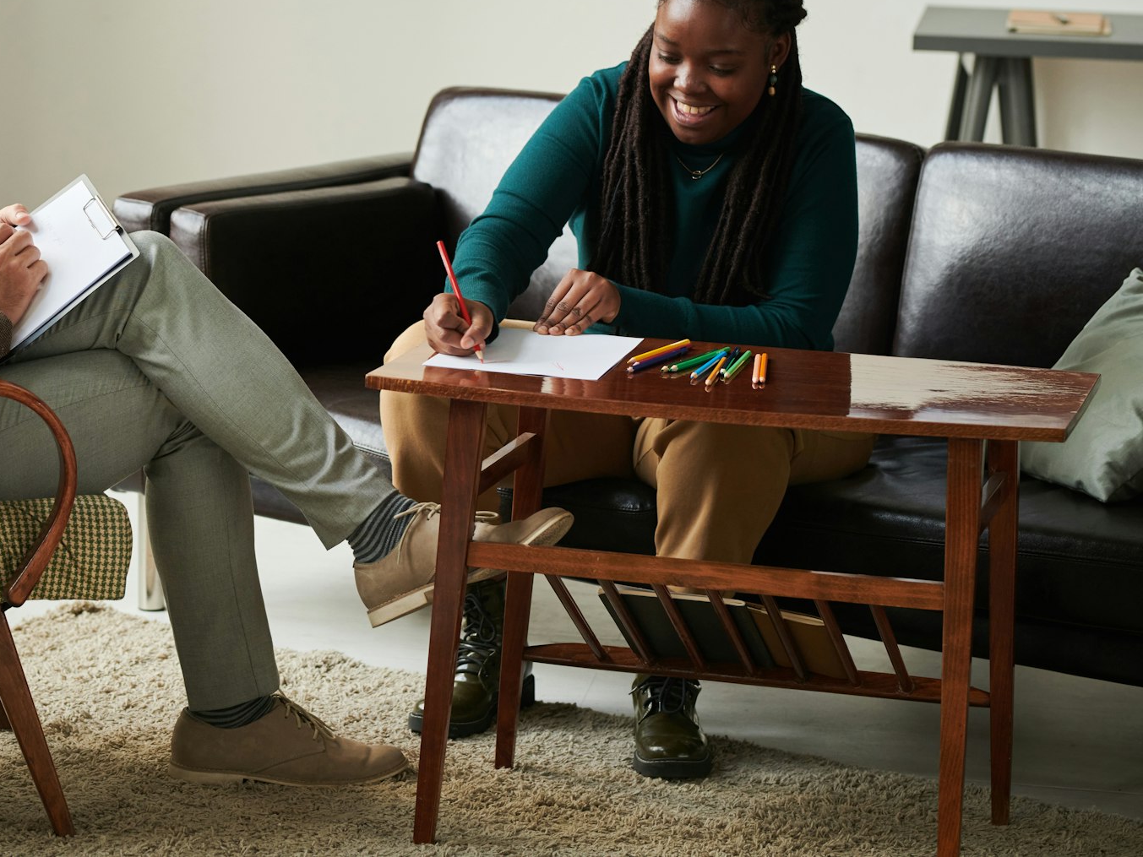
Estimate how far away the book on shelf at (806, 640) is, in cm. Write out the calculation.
Edges: (747, 603), (845, 677)
Real size parallel to the image plane ≈ 13.7 cm
Size in pixels = √((845 − 747)² + (677 − 603)²) = 123 px
Focal length ≈ 4800 px
Distance = focal length × real size / size in pixels = 4800 × 13.7 / 123 = 534.6 cm
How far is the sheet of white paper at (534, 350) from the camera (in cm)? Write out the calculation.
Edges: (425, 363), (642, 340)
Real size parallel to the image plane ≈ 24.1 cm
Size in pixels = √((642 − 425)² + (363 − 340)²) = 218 px
Distance = focal length × real size / size in pixels = 4800 × 24.1 / 218 = 530.6 cm
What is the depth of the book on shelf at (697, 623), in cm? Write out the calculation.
Edges: (619, 586), (775, 665)
Real size parallel to the image plane ≈ 19.7 cm
Size in pixels = √((775 − 619)² + (665 − 586)²) = 175 px
Distance = focal length × real size / size in pixels = 4800 × 19.7 / 175 = 540.3 cm
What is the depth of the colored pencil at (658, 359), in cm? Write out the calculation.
Edges: (625, 369), (691, 344)
Real size parallel to the image plane ≈ 7.8 cm
Size in pixels = √((691 − 625)² + (369 − 344)²) = 71 px
Distance = focal length × real size / size in pixels = 4800 × 7.8 / 71 = 527.3 cm
